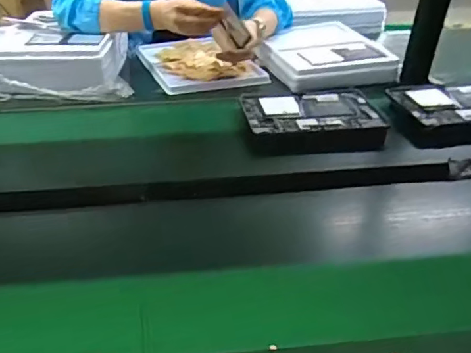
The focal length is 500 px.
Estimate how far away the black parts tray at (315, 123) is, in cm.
99.1
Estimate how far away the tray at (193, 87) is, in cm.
122.7
